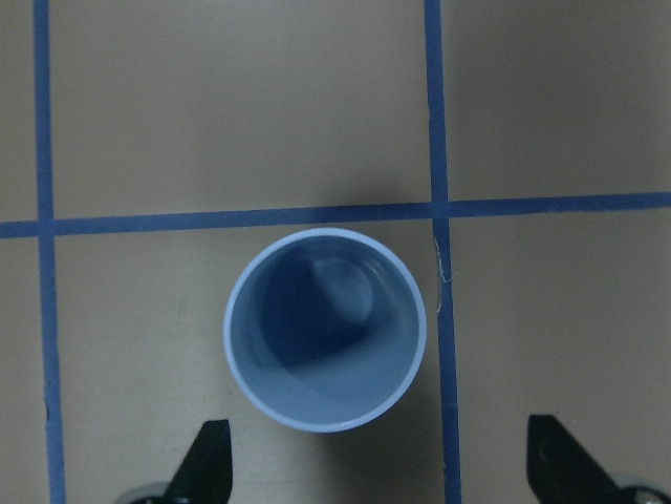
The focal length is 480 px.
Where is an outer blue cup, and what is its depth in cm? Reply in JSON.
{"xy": [325, 320], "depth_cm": 28.7}
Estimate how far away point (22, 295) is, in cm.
28.9
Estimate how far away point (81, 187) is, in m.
0.29
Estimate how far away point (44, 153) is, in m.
0.29
